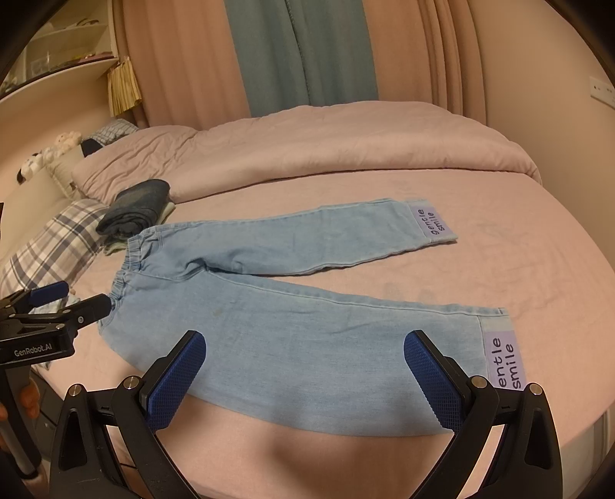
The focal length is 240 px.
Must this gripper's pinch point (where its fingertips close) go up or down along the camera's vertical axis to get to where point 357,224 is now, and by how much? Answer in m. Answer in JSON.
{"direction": "up", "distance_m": 0.097}

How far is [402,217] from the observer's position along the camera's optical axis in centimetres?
37.2

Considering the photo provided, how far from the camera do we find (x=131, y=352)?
273 mm

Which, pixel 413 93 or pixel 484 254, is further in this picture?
pixel 413 93

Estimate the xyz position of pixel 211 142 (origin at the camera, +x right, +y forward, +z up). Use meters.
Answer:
(-0.450, 0.961, 0.558)

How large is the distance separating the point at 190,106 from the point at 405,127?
49.74 inches

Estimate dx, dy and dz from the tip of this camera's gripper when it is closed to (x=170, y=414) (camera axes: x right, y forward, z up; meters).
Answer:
(-0.053, -0.063, -0.022)

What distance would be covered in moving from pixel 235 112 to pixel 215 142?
0.390 m

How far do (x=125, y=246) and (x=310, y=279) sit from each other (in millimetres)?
572

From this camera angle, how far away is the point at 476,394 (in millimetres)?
56

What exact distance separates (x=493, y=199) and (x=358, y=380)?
0.477 metres

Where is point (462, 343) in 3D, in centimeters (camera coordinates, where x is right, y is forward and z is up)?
(16.5, 20.3, -8.8)

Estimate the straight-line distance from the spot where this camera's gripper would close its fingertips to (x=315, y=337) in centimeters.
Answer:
13.3

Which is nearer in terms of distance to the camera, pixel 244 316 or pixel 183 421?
pixel 183 421

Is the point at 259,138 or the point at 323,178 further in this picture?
the point at 259,138

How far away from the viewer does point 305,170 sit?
59.0cm

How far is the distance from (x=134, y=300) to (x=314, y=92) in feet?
4.036

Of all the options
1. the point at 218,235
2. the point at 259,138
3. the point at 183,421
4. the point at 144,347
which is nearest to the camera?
the point at 183,421

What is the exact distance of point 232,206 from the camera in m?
0.560

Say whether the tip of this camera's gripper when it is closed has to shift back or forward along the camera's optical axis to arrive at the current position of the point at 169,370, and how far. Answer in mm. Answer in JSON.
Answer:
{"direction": "back", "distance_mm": 56}

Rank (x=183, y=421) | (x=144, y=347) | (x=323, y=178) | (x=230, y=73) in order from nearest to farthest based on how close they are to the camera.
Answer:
(x=183, y=421) < (x=144, y=347) < (x=323, y=178) < (x=230, y=73)

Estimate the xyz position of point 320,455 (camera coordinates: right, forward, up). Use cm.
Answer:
(1.2, 15.9, -17.2)

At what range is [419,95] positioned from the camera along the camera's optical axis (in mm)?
975

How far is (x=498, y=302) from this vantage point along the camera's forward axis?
0.229 metres

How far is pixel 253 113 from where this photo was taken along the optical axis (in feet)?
3.819

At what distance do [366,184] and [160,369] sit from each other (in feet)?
1.737

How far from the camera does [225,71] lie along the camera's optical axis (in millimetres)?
985
